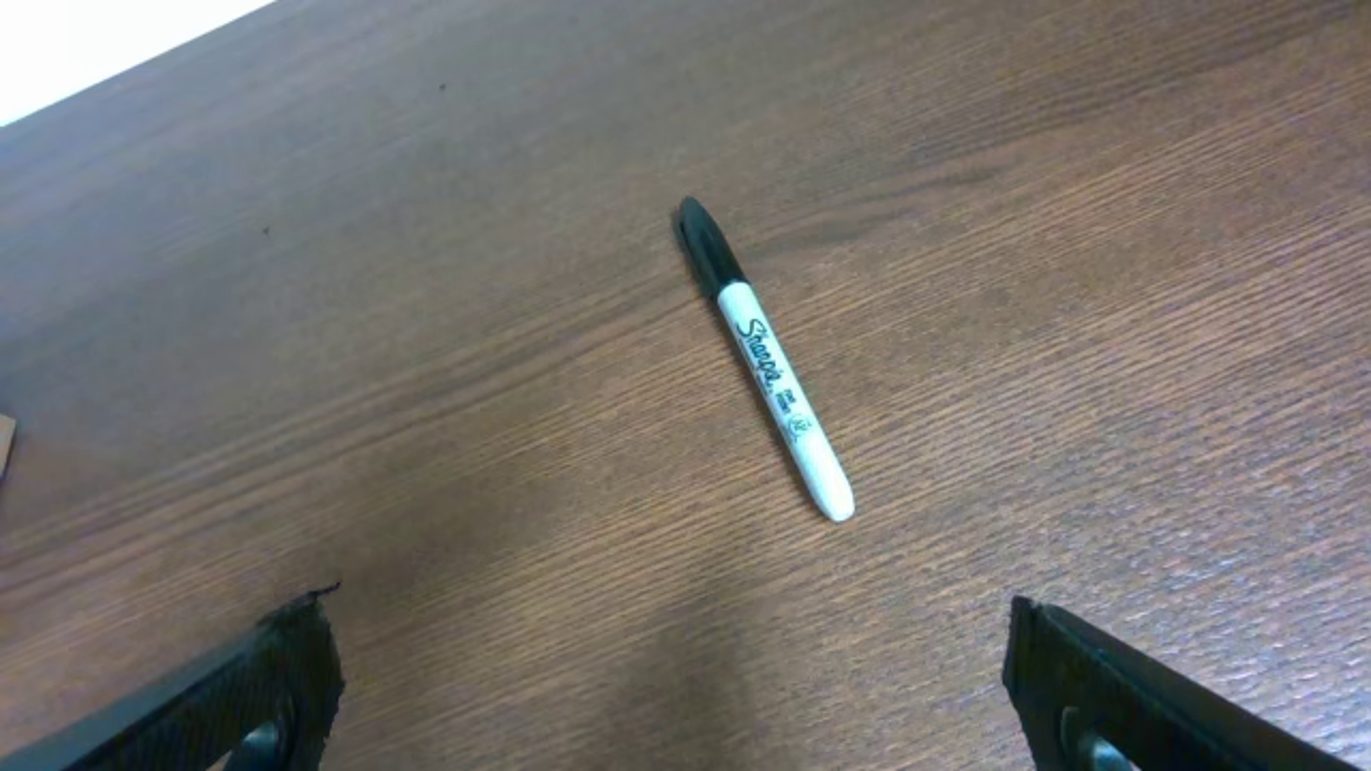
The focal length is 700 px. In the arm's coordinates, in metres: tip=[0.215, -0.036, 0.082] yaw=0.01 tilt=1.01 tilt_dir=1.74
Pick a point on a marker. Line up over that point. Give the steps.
Marker: at (720, 277)
Going straight down, the gripper lands at: (772, 722)
Error right in the image ≈ -0.008 m
Error up in the image ≈ 0.136 m
Image right, in the arm's axes = (cos(yaw), sin(yaw)) = (cos(0.01), sin(0.01)) = (1.000, 0.010)
Image up, in the arm's axes = (-sin(yaw), cos(yaw)) = (-0.010, 1.000)
Move = error right * image right + error up * image up = -0.008 * (1.000, 0.010) + 0.136 * (-0.010, 1.000) = (-0.009, 0.136) m
Target = tip + move = (0.215, -0.036) + (-0.009, 0.136) = (0.206, 0.100) m
Length of the move = sqrt((-0.009)^2 + 0.136^2) = 0.136 m
Already lined up (within 0.02 m)? 0.136 >= 0.02, so no
